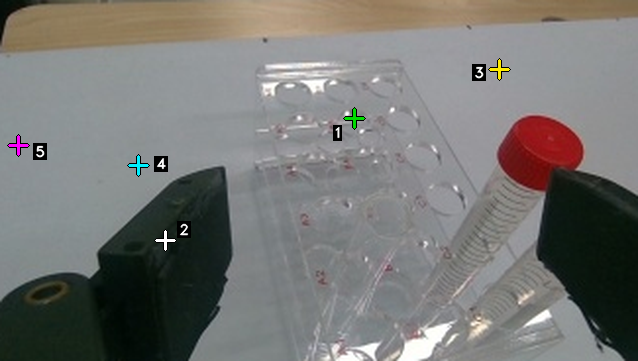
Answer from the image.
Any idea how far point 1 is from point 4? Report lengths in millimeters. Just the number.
138
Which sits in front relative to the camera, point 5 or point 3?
point 5
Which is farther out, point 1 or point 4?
point 4
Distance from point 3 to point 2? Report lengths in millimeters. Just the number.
365
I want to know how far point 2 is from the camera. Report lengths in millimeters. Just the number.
69
